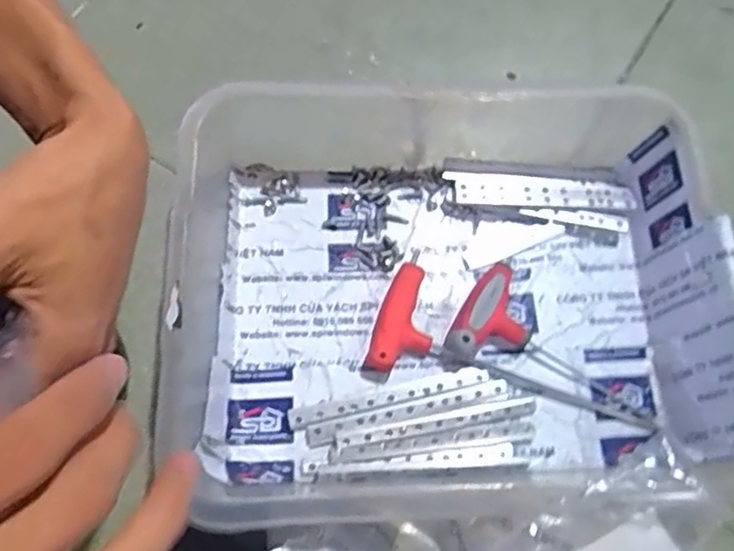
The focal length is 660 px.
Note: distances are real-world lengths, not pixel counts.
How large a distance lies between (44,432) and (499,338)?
31.5cm

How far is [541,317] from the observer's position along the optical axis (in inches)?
17.99

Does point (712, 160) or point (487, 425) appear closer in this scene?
point (487, 425)

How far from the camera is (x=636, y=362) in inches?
17.34

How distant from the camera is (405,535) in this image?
15.24 inches

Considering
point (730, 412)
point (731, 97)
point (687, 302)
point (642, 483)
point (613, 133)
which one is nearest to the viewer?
point (642, 483)

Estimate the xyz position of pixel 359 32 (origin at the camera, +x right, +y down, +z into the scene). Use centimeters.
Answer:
(-0.6, -20.0, 53.8)

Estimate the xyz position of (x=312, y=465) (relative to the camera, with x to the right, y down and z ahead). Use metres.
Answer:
(-0.034, 0.120, 0.418)

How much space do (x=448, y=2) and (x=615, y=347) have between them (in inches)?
12.67

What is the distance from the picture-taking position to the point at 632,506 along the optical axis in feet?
1.10

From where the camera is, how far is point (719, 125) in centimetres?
50.1

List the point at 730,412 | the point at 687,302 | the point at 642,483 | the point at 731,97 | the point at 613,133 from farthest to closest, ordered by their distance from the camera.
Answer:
the point at 731,97, the point at 613,133, the point at 687,302, the point at 730,412, the point at 642,483

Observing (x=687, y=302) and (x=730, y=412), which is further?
(x=687, y=302)

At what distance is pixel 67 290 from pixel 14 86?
4.06 inches

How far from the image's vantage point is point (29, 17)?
11.17 inches

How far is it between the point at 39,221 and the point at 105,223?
2.5cm

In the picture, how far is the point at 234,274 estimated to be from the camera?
46.2 centimetres

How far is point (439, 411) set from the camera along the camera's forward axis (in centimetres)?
42.9

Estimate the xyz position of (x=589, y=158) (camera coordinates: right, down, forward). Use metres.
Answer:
(0.165, -0.087, 0.480)

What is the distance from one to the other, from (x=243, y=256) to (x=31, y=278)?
22.0 cm

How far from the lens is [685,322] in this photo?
414 mm

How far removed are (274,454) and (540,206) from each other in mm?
251

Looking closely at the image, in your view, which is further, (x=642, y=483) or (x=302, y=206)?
(x=302, y=206)
